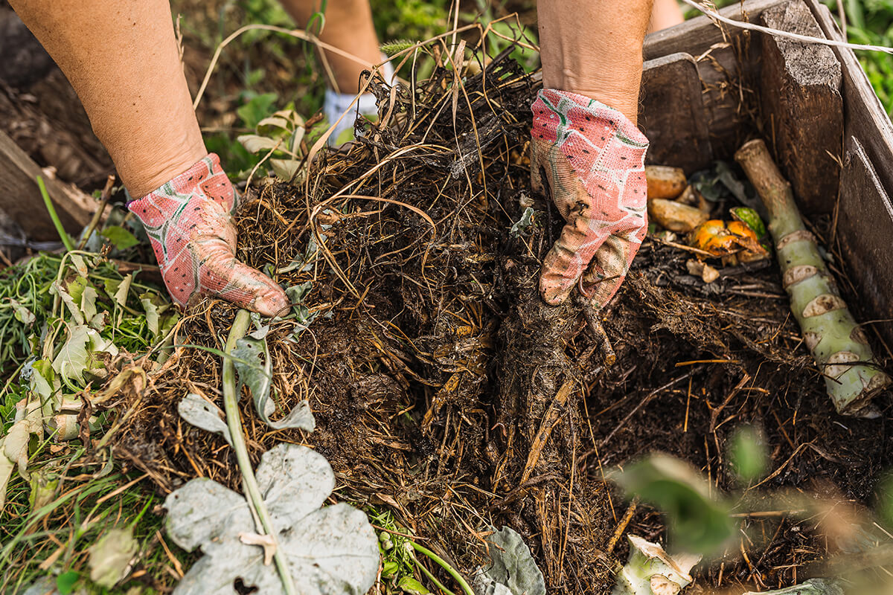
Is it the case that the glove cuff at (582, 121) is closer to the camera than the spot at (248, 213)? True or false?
true

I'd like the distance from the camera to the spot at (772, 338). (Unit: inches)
approximately 26.1 inches

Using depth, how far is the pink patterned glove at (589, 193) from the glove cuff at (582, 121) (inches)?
approximately 2.4 inches

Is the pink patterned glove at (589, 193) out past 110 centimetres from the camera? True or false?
false

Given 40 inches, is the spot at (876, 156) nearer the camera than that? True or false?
true

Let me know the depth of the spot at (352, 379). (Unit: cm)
approximately 61.4 centimetres

